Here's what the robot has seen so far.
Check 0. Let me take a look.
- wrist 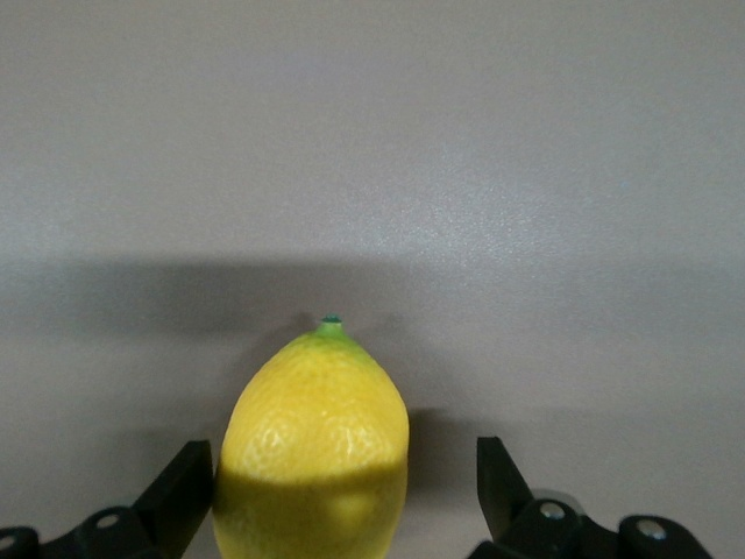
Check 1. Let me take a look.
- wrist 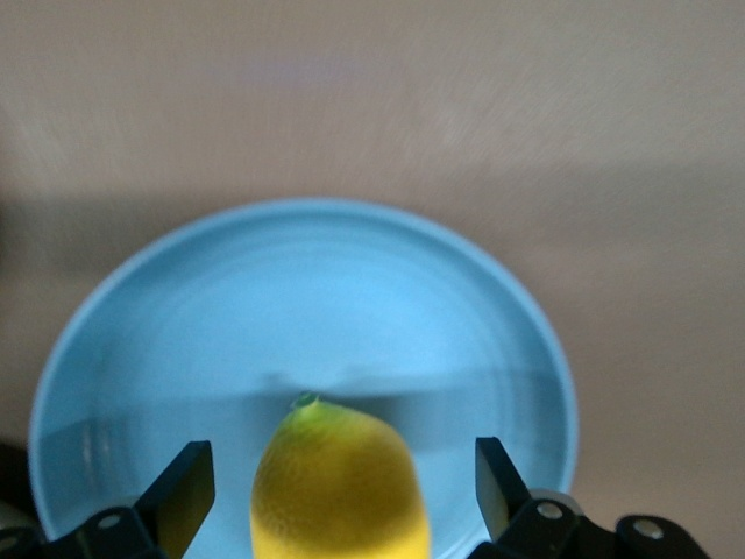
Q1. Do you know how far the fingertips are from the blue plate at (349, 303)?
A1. Approximately 5.3cm.

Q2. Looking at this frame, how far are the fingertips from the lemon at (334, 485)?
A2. Approximately 2.5cm.

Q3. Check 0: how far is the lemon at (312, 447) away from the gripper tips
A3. Approximately 4.3cm.

